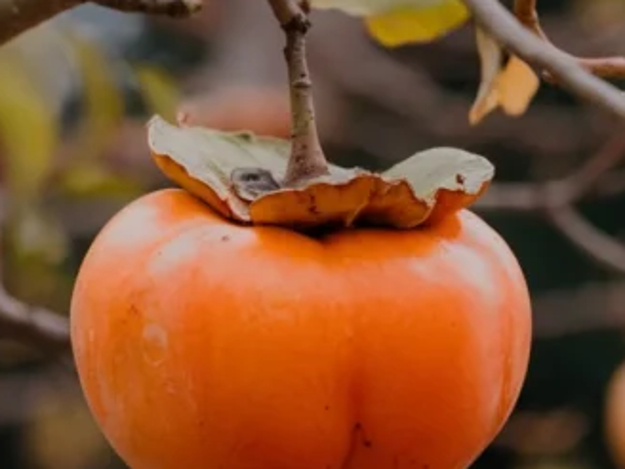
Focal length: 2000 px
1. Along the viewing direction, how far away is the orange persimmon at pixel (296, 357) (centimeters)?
I'd estimate 31.7 centimeters.
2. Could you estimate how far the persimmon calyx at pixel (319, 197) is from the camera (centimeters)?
Roughly 32.9 centimeters.
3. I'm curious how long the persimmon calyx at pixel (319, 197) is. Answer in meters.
Maybe 0.055 meters.
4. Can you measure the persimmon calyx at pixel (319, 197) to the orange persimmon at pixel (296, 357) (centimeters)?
Around 2.9 centimeters.
